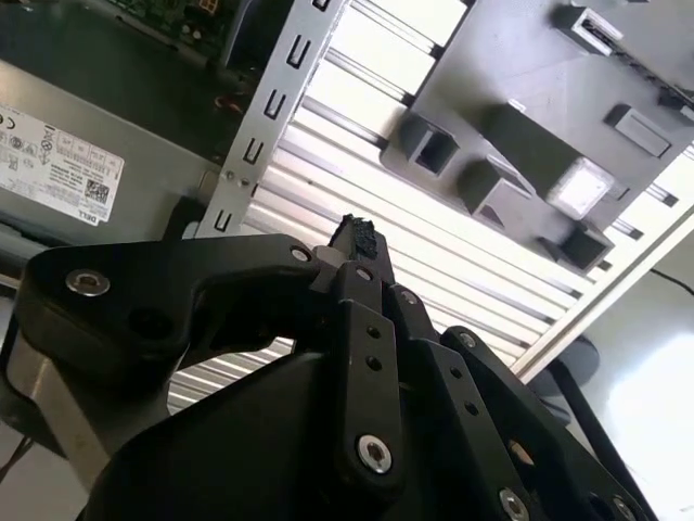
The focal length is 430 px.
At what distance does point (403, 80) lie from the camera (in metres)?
0.328

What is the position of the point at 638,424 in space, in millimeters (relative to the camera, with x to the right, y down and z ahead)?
(1254, 709, 1820)

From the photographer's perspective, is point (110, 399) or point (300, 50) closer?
point (110, 399)

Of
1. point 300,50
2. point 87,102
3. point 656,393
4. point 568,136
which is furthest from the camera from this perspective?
point 656,393

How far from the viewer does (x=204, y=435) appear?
60 mm

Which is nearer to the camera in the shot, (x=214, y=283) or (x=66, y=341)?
(x=66, y=341)

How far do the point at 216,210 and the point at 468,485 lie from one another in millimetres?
163

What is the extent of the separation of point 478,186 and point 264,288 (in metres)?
0.286

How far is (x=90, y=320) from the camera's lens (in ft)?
0.211

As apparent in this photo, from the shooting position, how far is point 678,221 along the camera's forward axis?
398 millimetres

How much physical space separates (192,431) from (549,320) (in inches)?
18.56

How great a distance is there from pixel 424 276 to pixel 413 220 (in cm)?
6.3

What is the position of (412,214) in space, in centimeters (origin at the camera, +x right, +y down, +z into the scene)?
(6.1, -4.1, 38.9)

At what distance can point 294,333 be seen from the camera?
10.9cm

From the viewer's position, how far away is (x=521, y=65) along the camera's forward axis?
31.8 centimetres

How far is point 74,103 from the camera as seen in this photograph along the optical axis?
0.186m

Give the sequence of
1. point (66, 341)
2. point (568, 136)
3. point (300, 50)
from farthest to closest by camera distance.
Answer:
point (568, 136)
point (300, 50)
point (66, 341)

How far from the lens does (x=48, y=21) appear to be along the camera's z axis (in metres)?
0.235

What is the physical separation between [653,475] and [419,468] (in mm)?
2634

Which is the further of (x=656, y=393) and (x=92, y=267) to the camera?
(x=656, y=393)

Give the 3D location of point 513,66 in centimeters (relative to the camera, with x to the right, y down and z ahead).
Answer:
(12.5, -14.4, 31.8)

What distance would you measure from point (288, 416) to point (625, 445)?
2351 mm

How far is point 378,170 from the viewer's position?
1.203 feet
